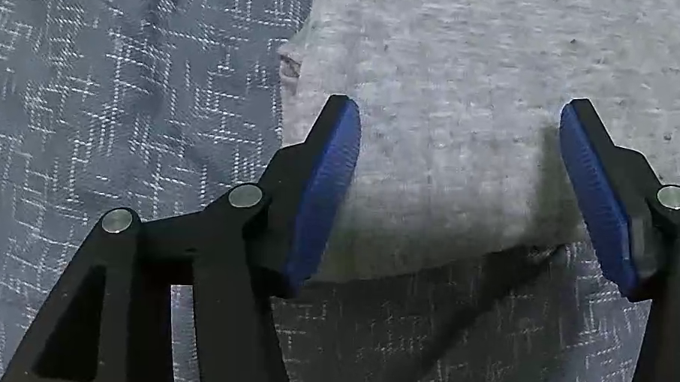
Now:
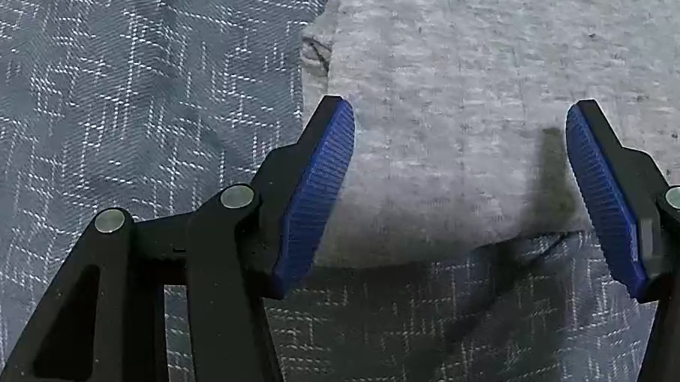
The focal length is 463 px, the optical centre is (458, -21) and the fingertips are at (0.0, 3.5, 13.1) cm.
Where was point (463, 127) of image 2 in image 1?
[429, 141]
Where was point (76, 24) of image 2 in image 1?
[65, 44]
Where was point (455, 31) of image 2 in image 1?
[422, 46]
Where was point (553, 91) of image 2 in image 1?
[527, 100]
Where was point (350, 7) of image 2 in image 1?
[318, 22]
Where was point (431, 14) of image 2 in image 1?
[398, 31]
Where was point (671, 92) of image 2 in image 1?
[663, 93]
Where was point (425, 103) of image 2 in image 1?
[390, 117]
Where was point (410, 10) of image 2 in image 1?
[377, 27]
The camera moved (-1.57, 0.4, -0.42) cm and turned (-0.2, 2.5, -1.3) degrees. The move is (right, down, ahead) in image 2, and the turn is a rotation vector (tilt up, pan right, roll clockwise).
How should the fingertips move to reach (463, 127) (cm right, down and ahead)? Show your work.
Same point in image 1: (429, 141)
Lens distortion: small
Without the rotation = (429, 141) rotated by (0.2, -2.5, 1.3) degrees = (405, 139)
Parallax in x = 405 - 463 = -58 px
Pixels from centre = 405 - 458 = -53 px
Depth = (focal length · move right - pixels from centre · move ahead) / parallax = (463 · (-1.57) - (-53) · (-0.42)) / (-58) = (-726.91 - 22.26) / (-58) = -749.17 / (-58) = 12.9 cm
Right of the camera ≈ 0.2 cm
Down from the camera ≈ 4.3 cm
From the fingertips = (right, down, depth) - fingertips = (0.2, 4.3, 12.9) - (0.0, 3.5, 13.1) = (0.2, 0.8, -0.2) cm
Would the fingertips close on that exact spot? yes
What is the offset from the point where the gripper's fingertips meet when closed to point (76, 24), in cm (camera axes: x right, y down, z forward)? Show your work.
Same point in image 1: (65, 44)
Lens distortion: too large to triangulate
Depth by eye ≈ 12.1 cm
Right of the camera ≈ -13.4 cm
Down from the camera ≈ 1.6 cm
From the fingertips = (right, down, depth) - fingertips = (-13.4, 1.6, 12.1) - (0.0, 3.5, 13.1) = (-13.4, -1.9, -1.0) cm
Would the fingertips close on that exact spot? no
